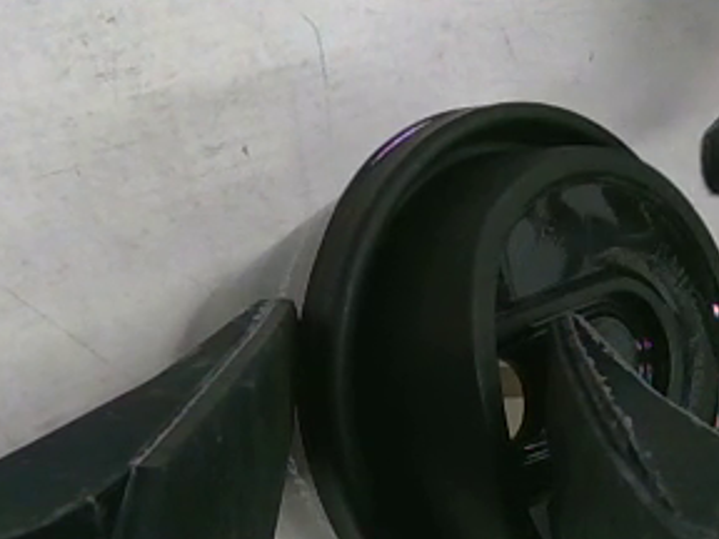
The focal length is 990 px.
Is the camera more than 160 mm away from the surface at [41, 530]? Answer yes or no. No.
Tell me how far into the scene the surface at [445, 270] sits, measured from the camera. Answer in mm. 135 mm.
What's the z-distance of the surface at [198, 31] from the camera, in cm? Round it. 25 cm.
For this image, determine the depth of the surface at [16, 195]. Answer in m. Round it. 0.22 m.
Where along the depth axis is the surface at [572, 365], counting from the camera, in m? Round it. 0.12 m.
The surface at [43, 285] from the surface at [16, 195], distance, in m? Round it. 0.02 m.
